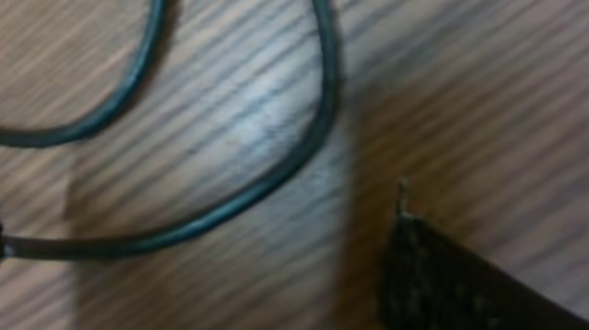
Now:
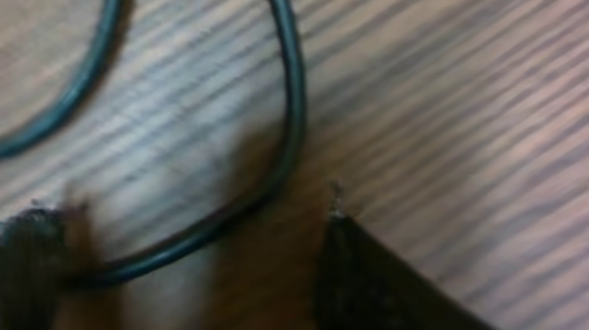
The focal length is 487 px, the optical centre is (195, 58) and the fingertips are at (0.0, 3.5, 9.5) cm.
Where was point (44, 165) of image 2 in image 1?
[116, 143]
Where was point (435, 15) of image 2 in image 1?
out of view
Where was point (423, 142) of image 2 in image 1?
[479, 102]
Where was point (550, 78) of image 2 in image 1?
out of view
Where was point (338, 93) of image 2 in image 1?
[385, 59]
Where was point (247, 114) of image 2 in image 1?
[296, 85]
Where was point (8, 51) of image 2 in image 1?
[77, 45]
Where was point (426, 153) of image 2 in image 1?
[483, 112]
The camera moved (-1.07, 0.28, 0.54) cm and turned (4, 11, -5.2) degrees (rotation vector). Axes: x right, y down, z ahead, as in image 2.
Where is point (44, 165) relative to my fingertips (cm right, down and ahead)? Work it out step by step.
Match in image 1: (116, 143)
Lens distortion: small
With the camera's turn undone = (116, 143) rotated by (-4, -11, 5.2) degrees = (4, 172)
Disparity in x = 4 − 44 = -40 px
Pixels from centre = 4 − 195 = -191 px
Depth = (focal length × move right − pixels from centre × move ahead) / disparity = (487 × (-1.07) − (-191) × 0.54) / (-40) = (-521.09 − (-103.14)) / (-40) = -417.95 / (-40) = 10.4 cm
Right of the camera = (x − centre x) × depth / focal length = (44 − 195) × 10.4 / 487 = -3.2 cm
Down from the camera = (y − centre y) × depth / focal length = (165 − 58) × 10.4 / 487 = 2.3 cm
Offset = (right, down, depth) − fingertips = (-3.2, 2.3, 10.4) − (0.0, 3.5, 9.5) = (-3.2, -1.2, 0.9) cm
Between the fingers? maybe
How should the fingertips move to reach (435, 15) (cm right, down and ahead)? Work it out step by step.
Match in image 1: out of view, so can't triangulate
Estimated depth ≈ 10.4 cm
Right of the camera = (x − centre x) × depth / focal length = (435 − 195) × 10.4 / 487 = 5.1 cm
Down from the camera = (y − centre y) × depth / focal length = (15 − 58) × 10.4 / 487 = -0.9 cm
Offset = (right, down, depth) − fingertips = (5.1, -0.9, 10.4) − (0.0, 3.5, 9.5) = (5.1, -4.4, 0.9) cm
Between the fingers? no
